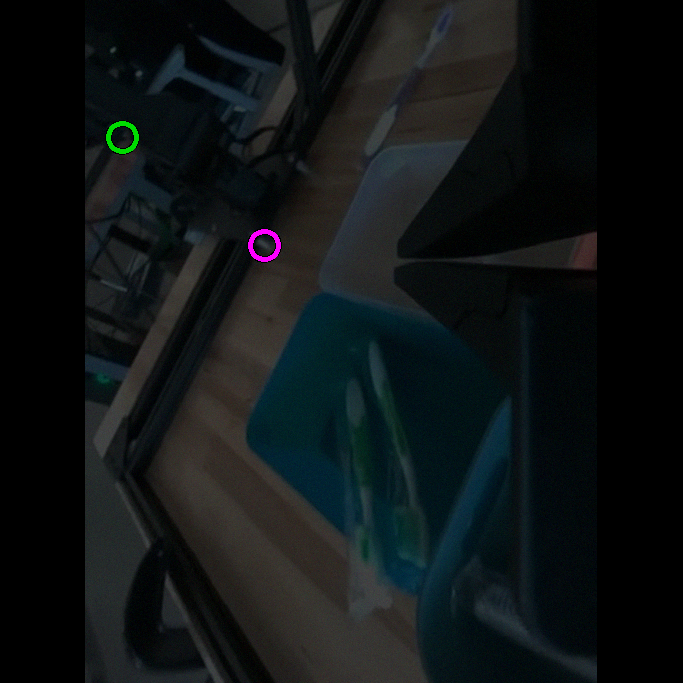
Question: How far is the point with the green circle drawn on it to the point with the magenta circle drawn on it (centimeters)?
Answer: 112.0 cm

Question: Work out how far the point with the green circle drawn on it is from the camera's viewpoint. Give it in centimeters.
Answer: 136.2 cm

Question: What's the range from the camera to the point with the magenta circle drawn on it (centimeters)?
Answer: 54.9 cm

